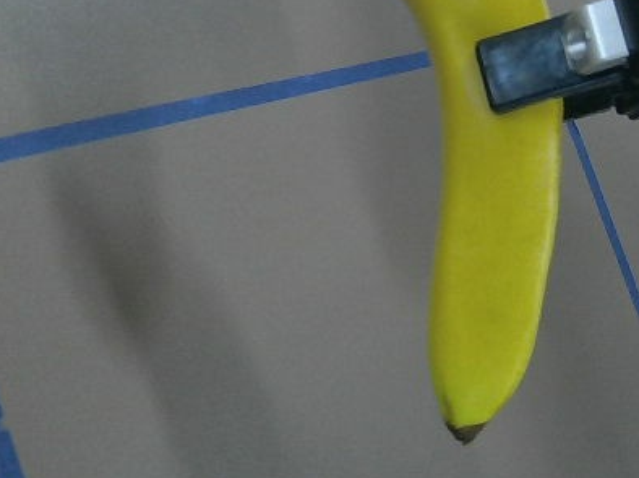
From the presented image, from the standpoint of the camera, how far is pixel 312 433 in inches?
14.23

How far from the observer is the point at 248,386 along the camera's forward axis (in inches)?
13.73

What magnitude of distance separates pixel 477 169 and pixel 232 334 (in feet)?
0.592

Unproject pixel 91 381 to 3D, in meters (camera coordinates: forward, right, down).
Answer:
(0.314, -0.092, 0.057)

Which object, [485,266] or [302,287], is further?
[302,287]

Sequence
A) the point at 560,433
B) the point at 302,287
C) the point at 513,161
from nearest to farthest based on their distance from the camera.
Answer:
the point at 513,161
the point at 302,287
the point at 560,433

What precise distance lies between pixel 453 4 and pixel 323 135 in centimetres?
19.9

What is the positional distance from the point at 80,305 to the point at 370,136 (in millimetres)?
179

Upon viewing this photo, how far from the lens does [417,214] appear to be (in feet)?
1.376

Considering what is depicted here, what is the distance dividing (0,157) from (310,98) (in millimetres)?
156

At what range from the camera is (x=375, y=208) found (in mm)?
405

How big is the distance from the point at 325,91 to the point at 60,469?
0.220m

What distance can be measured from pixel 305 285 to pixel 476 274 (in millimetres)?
177

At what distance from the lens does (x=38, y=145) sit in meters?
0.318

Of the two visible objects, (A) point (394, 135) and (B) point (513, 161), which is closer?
(B) point (513, 161)

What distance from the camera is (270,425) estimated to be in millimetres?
351

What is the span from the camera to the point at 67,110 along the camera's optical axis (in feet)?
1.073

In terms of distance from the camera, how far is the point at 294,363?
1.192 ft

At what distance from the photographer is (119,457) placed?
0.315 meters

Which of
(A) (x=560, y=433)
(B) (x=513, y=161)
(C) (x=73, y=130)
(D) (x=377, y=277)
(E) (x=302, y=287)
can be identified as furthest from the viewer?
(A) (x=560, y=433)

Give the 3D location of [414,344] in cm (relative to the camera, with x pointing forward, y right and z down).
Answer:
(40.2, 5.1, 5.6)

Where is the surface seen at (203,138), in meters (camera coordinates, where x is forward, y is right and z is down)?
(0.358, -0.055, -0.048)

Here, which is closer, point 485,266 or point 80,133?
point 485,266
